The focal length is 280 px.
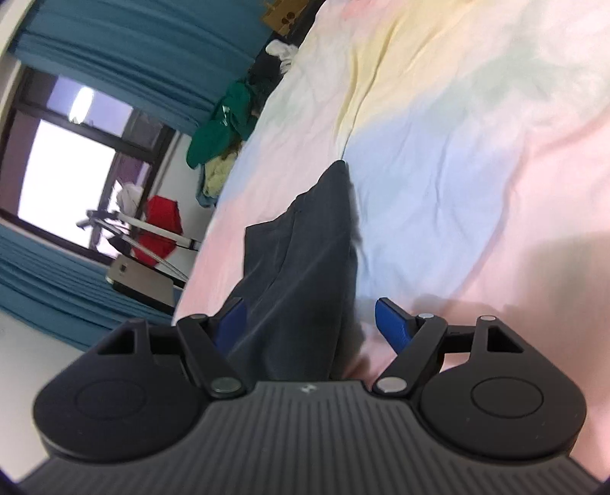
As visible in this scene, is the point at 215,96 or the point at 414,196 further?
the point at 215,96

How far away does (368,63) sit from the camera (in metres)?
0.36

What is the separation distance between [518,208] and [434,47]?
240 millimetres

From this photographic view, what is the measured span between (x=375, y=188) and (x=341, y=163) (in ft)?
0.23

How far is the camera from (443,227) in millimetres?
197

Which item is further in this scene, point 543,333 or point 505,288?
point 505,288

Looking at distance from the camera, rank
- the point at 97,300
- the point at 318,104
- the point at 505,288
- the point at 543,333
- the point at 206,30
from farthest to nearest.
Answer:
the point at 97,300 → the point at 206,30 → the point at 318,104 → the point at 505,288 → the point at 543,333

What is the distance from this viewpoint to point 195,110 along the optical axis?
1497mm

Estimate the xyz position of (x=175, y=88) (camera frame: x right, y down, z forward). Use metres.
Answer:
(-0.814, -0.916, 1.391)

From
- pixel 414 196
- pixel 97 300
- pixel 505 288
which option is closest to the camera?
pixel 505 288

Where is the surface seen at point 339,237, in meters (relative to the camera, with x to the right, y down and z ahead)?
(0.027, -0.002, 0.267)

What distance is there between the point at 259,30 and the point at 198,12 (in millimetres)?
437

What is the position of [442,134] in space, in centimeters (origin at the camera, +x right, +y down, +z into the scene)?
(11.9, -9.5, 22.3)

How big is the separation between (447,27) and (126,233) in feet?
4.98

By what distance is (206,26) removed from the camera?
1318 millimetres

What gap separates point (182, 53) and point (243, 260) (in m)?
1.63

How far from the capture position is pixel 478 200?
0.18m

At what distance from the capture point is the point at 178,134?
1.60 metres

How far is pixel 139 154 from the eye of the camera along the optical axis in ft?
5.37

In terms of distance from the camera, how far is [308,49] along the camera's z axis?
0.58 m

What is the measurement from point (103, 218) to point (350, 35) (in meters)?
1.26

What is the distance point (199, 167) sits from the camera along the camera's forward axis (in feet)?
5.63

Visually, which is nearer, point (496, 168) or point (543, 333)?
point (543, 333)
